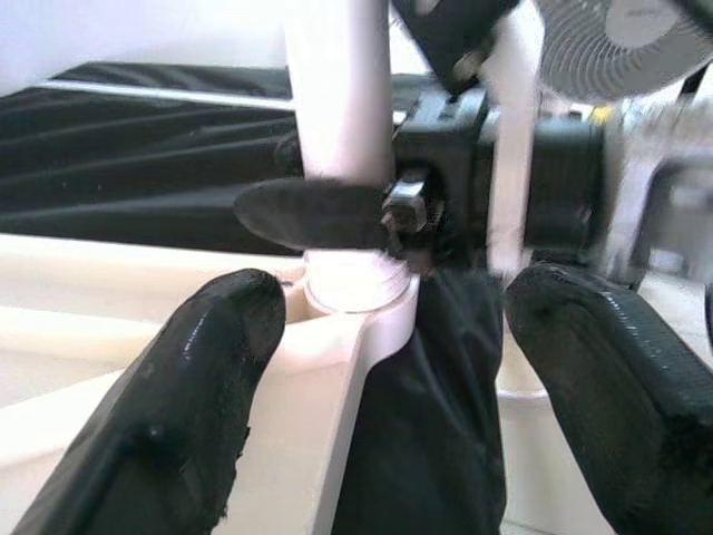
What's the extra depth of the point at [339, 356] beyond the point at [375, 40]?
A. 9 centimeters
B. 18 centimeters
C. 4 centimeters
C.
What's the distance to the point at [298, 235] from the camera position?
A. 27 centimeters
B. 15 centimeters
B.
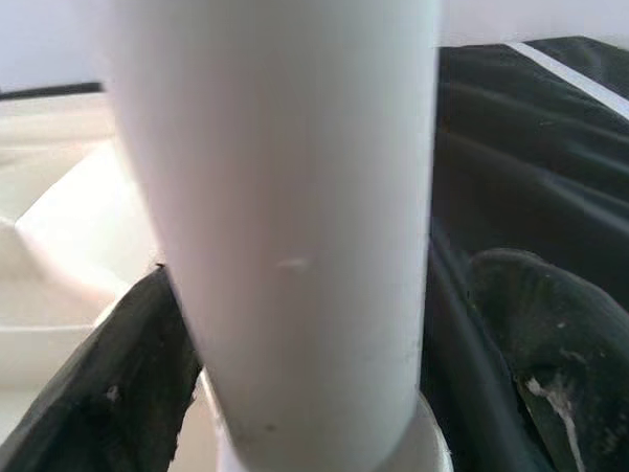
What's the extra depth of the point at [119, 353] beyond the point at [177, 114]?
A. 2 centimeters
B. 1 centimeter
A.
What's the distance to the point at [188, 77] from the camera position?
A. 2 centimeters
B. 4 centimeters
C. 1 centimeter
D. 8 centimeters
B.
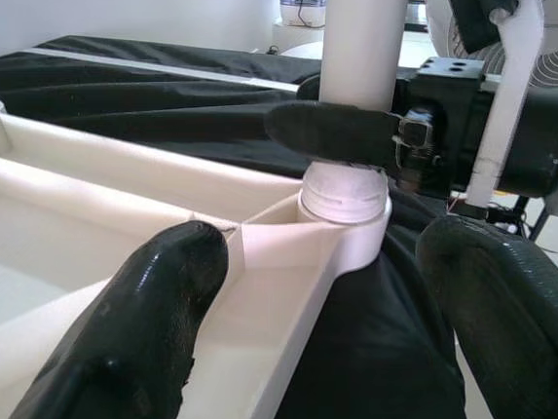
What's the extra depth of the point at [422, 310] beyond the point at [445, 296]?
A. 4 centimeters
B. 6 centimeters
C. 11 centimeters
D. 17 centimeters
C.
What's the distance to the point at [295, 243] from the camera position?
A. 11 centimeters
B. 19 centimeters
B.
